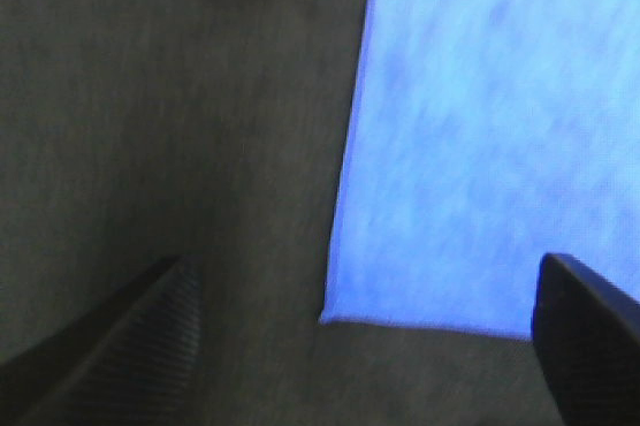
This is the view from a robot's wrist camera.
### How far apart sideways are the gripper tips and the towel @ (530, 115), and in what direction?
Right by 11.6 cm

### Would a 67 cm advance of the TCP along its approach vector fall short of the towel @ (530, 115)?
Nope

